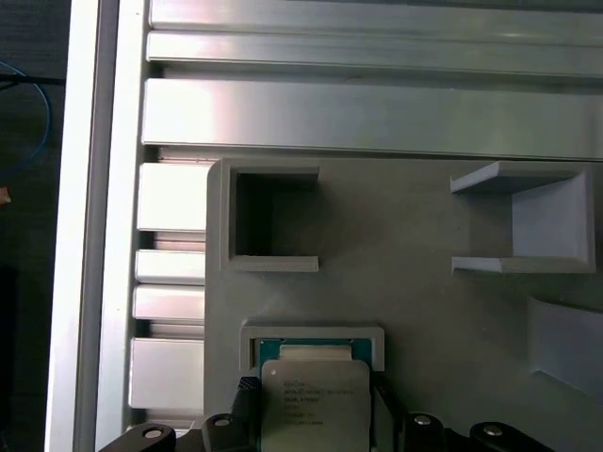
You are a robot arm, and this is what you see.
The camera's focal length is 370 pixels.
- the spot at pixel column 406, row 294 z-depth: 16.3cm
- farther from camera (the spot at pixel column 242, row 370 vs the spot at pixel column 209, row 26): the spot at pixel column 209, row 26
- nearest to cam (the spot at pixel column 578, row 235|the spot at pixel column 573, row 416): the spot at pixel column 578, row 235
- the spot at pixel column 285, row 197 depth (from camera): 16.5cm
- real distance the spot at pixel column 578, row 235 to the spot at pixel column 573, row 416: 9.0cm
